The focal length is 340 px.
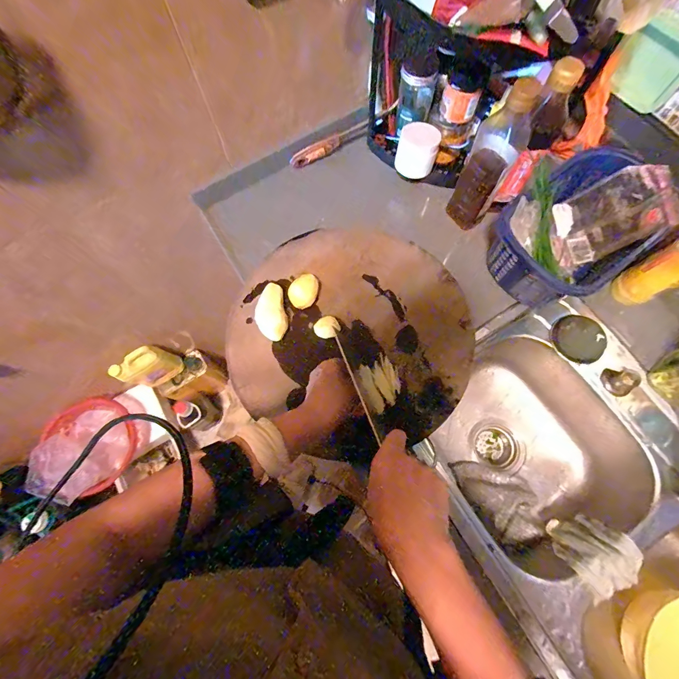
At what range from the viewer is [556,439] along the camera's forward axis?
660mm

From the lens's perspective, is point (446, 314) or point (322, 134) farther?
point (322, 134)

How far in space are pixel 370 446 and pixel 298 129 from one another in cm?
59.0

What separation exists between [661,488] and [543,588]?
230 mm

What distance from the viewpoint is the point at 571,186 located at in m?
0.574

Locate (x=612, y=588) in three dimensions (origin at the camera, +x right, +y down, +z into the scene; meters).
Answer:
(0.366, 0.335, 0.461)

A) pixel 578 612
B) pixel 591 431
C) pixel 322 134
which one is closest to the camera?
pixel 578 612

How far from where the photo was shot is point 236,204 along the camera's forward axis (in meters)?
0.684

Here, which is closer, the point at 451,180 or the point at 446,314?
the point at 446,314

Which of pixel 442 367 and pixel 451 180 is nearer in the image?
pixel 442 367

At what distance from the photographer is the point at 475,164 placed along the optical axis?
0.518 m

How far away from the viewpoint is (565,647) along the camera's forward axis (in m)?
0.451

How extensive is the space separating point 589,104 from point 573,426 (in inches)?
20.15

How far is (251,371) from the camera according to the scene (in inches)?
19.99

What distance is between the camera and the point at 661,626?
2.020ft

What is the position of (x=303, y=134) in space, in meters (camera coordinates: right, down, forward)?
(-0.070, -0.393, 0.660)

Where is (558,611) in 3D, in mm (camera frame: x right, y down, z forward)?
(296, 368, 465)

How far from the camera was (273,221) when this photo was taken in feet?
2.443

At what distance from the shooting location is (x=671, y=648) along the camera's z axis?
23.33 inches

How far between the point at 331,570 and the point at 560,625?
38.6 centimetres

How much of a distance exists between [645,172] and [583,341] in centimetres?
25.9

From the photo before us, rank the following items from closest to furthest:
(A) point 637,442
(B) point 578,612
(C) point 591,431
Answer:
(B) point 578,612, (A) point 637,442, (C) point 591,431

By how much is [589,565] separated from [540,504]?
145 mm
